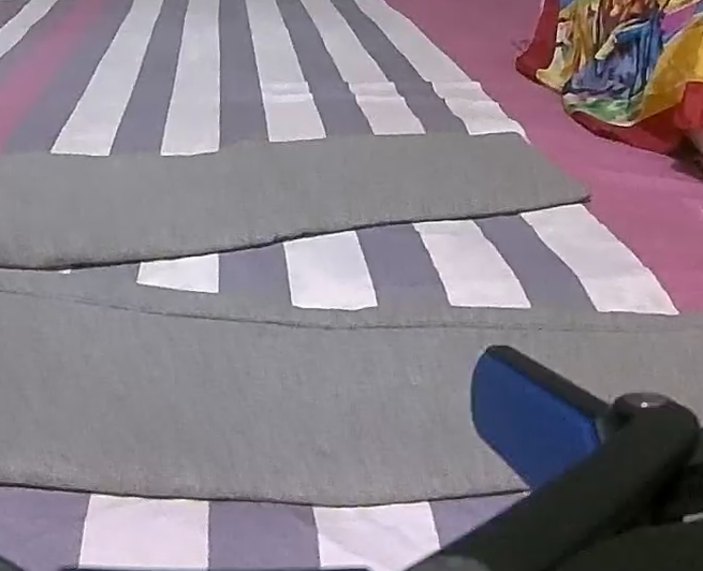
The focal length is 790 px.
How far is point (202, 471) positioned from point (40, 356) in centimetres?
13.1

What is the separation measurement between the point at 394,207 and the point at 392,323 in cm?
16.3

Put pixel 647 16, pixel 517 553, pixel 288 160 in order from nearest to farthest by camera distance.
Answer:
pixel 517 553 → pixel 288 160 → pixel 647 16

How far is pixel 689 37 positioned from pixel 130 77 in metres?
0.631

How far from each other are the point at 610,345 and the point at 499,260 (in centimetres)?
11.9

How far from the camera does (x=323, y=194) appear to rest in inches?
25.59

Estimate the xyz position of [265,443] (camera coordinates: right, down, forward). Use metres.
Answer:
(-0.041, 0.080, 0.396)

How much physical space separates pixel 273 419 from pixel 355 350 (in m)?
0.079

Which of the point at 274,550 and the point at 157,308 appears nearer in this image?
the point at 274,550

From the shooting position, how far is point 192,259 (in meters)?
0.553

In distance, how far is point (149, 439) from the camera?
1.278 ft

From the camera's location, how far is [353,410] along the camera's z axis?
0.427 m

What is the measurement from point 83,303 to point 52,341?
0.147ft

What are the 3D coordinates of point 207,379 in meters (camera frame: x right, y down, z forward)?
(-0.078, 0.052, 0.437)

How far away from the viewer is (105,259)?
0.536m

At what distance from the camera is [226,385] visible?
17.08 inches

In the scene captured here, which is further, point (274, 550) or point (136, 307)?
point (136, 307)

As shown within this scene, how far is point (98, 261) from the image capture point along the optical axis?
21.03 inches

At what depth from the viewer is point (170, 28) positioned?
1.136 metres

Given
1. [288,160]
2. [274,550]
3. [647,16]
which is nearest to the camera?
[274,550]

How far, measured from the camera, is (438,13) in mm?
1312

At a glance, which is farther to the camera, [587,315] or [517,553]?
[587,315]

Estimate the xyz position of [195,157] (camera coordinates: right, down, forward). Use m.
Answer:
(-0.138, -0.114, 0.701)
